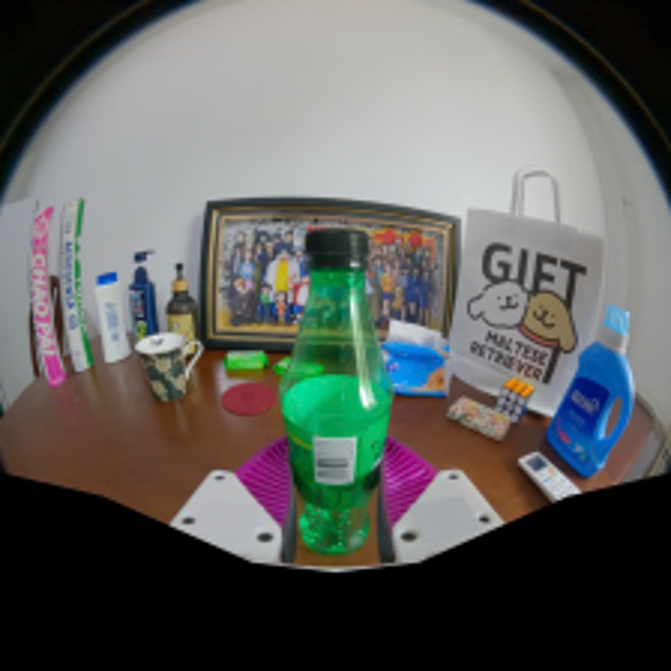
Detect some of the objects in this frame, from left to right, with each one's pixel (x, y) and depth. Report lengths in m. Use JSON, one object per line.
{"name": "dark blue pump bottle", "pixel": [142, 292], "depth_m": 0.442}
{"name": "patterned mug", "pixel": [163, 357], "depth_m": 0.337}
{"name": "red round coaster", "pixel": [247, 399], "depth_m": 0.403}
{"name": "framed group photo", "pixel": [253, 253], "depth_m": 0.556}
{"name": "blue tissue pack", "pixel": [414, 369], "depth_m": 0.449}
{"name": "rubik's cube", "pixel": [513, 396], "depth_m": 0.351}
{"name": "white gift bag", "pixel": [528, 298], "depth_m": 0.368}

